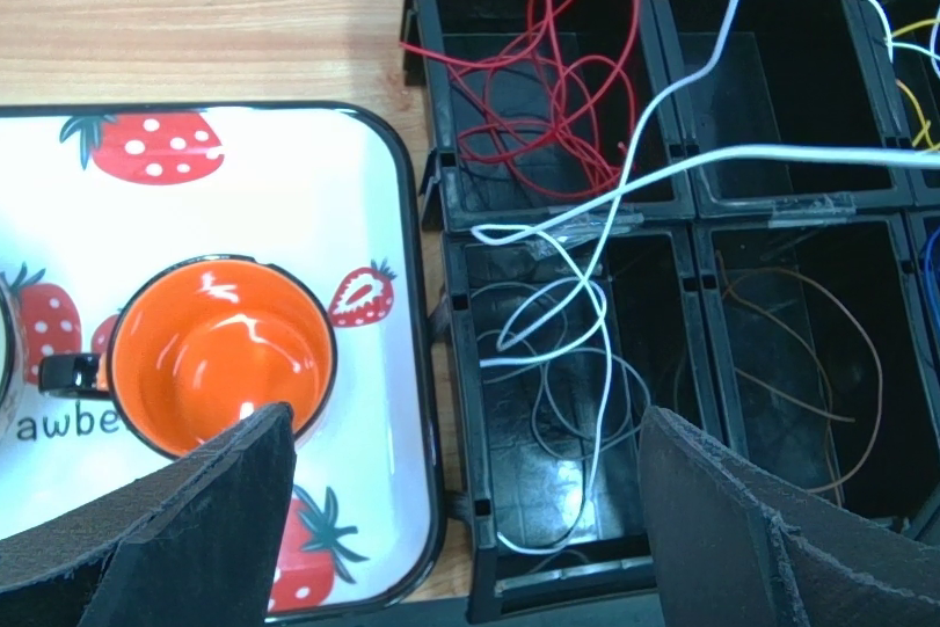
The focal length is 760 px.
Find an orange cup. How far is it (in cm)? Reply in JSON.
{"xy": [220, 348], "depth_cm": 37.5}
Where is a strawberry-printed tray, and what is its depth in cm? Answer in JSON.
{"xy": [92, 195], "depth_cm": 39.1}
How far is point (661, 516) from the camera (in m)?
0.133
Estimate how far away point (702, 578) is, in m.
0.110
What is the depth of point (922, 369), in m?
0.369
